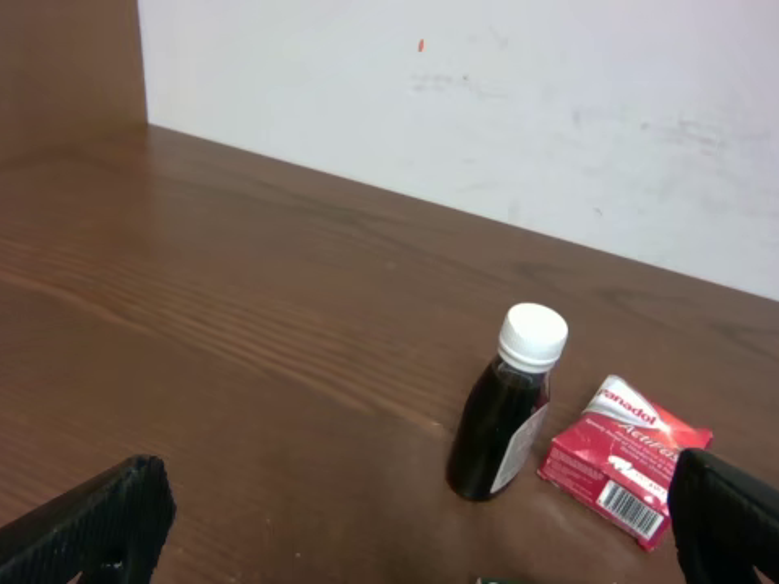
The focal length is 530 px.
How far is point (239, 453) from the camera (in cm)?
29.3
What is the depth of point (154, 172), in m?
0.579
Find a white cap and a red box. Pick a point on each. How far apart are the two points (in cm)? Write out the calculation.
White cap: at (531, 339), depth ≈ 23.9 cm
Red box: at (611, 459), depth ≈ 28.6 cm
Gap in the image plane ≈ 8.9 cm
Depth gap = 28.6 - 23.9 = 4.7 cm
Straight-line distance = √(gap in the image plane² + depth gap²) = √(8.9² + 4.7²) = 10.1 cm
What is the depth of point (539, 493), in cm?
30.3
